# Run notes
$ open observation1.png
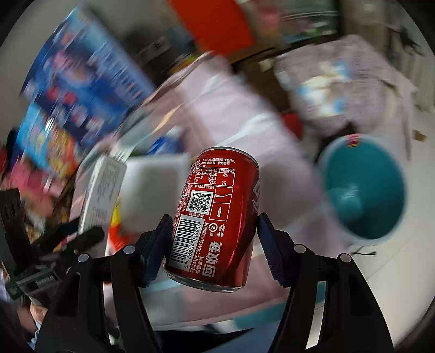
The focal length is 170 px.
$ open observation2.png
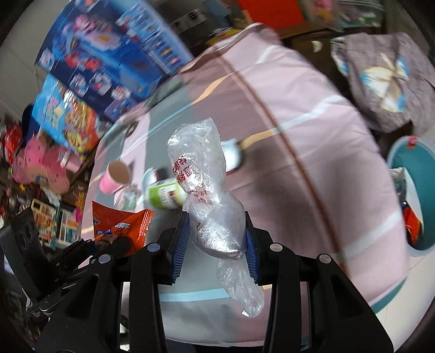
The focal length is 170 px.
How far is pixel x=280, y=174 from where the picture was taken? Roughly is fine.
Approximately 21 centimetres.

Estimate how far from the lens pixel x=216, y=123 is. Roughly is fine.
Approximately 32 centimetres.

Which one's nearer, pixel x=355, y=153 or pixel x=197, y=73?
Pixel x=355, y=153.

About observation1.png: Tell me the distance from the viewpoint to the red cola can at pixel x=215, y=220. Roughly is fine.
Approximately 9 centimetres.

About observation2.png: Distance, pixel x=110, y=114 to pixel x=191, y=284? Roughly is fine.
Approximately 63 centimetres.

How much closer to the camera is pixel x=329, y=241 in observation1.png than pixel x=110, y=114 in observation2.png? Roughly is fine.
36 centimetres.

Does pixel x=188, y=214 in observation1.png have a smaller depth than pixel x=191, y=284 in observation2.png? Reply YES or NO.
YES.

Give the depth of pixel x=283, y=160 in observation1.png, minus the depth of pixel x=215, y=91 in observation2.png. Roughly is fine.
-13 centimetres.

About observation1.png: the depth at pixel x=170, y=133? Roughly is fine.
Approximately 36 centimetres.

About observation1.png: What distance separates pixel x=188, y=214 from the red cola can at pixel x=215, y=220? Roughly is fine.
Approximately 2 centimetres.

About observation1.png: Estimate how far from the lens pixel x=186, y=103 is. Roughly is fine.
Approximately 42 centimetres.

